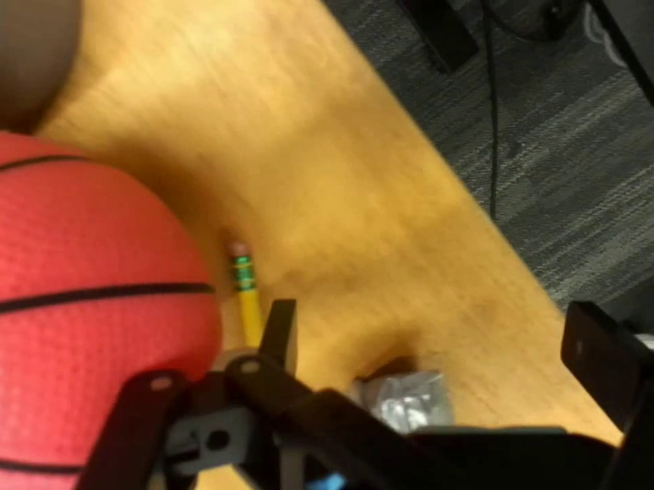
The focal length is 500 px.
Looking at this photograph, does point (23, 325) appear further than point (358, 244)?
No

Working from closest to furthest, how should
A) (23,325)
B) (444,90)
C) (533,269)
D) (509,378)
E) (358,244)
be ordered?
(23,325) → (358,244) → (509,378) → (444,90) → (533,269)

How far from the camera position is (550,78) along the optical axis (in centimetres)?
104.3

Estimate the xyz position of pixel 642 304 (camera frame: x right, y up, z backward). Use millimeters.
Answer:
(777, -147, -1214)

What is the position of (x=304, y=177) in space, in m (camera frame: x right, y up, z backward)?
(-0.008, 0.024, -0.182)

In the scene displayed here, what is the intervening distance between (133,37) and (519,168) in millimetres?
1064

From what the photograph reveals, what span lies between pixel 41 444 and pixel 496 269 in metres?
0.159

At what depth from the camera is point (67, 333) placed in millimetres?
101

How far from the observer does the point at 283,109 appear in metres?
0.174

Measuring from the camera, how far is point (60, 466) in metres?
0.100

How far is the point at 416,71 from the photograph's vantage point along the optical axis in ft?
3.384

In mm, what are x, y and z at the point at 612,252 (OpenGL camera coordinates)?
(678, -19, -1171)

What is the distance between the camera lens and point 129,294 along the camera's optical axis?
0.112m

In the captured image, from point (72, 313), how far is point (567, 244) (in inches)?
48.23

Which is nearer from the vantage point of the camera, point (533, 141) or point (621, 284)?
point (533, 141)

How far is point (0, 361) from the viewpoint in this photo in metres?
0.095

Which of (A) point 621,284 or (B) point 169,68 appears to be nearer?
(B) point 169,68

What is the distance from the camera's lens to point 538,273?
46.54 inches

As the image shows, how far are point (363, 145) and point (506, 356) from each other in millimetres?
107

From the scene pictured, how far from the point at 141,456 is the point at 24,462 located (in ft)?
0.090

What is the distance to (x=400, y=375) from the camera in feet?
0.646

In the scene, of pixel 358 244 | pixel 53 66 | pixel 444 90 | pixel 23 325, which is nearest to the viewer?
pixel 23 325

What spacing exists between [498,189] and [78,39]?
1.063 m
